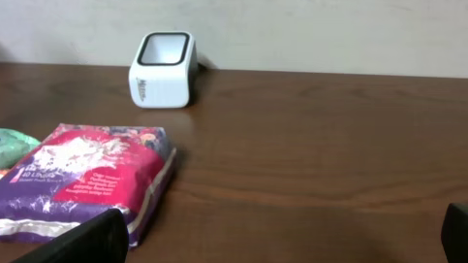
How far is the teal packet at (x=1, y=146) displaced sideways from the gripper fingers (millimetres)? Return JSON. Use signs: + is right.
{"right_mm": -305}
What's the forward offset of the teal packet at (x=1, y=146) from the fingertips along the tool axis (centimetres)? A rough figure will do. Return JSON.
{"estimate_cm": 22}
